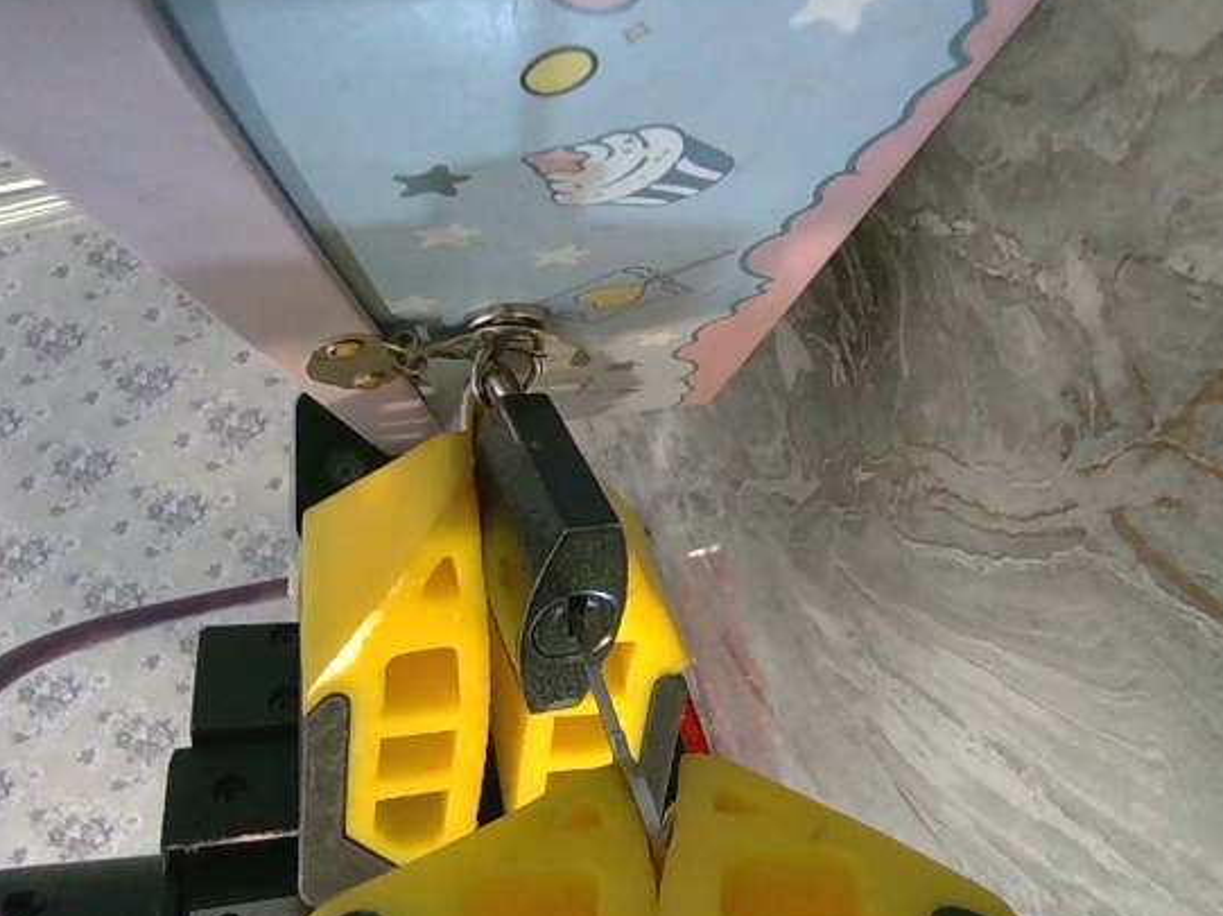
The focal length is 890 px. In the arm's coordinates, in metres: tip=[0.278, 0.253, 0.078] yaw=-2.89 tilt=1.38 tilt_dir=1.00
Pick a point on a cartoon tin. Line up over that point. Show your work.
Cartoon tin: pixel (668, 93)
Spot straight below the gripper: (1187, 649)
Gap right in the picture: about -0.050 m
Gap up in the picture: about 0.046 m
Picture right, in the arm's axes = (cos(yaw), sin(yaw)) = (cos(-2.89), sin(-2.89)) = (-0.969, -0.249)
Picture up, in the arm's axes = (-sin(yaw), cos(yaw)) = (0.249, -0.969)
Move = gap right * picture right + gap up * picture up = -0.050 * (-0.969, -0.249) + 0.046 * (0.249, -0.969) = (0.060, -0.032) m
Target = tip + move = (0.278, 0.253) + (0.060, -0.032) = (0.338, 0.221) m
Length of the move = sqrt(0.060^2 + (-0.032)^2) = 0.068 m
Lined up before moving (within 0.02 m)? 0.068 >= 0.02, so no
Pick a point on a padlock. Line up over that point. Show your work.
Padlock: pixel (559, 528)
Spot straight below the gripper: (1187, 649)
Gap right in the picture: about -0.033 m
Gap up in the picture: about 0.002 m
Picture right, in the arm's axes = (cos(yaw), sin(yaw)) = (cos(-2.89), sin(-2.89)) = (-0.969, -0.249)
Picture up, in the arm's axes = (-sin(yaw), cos(yaw)) = (0.249, -0.969)
Move = gap right * picture right + gap up * picture up = -0.033 * (-0.969, -0.249) + 0.002 * (0.249, -0.969) = (0.032, 0.006) m
Target = tip + move = (0.278, 0.253) + (0.032, 0.006) = (0.310, 0.259) m
Length of the move = sqrt(0.032^2 + 0.006^2) = 0.033 m
Lined up before moving (within 0.02 m)? 0.033 >= 0.02, so no
